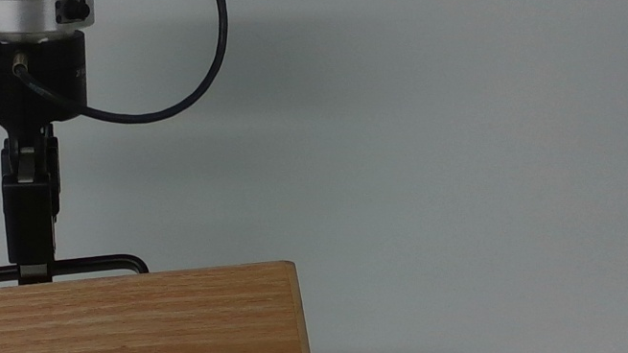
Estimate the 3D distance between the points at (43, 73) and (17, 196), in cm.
7.4
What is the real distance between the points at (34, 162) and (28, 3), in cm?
9.5
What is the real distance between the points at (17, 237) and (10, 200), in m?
0.046
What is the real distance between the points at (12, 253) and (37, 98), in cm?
9.4
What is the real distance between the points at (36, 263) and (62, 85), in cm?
11.2
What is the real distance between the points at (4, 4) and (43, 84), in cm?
5.2
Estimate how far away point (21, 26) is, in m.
0.484
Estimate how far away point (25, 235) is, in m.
0.594
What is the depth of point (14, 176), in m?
0.488
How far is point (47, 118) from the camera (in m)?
0.510
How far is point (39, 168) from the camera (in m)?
0.514
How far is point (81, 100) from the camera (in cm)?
53.0
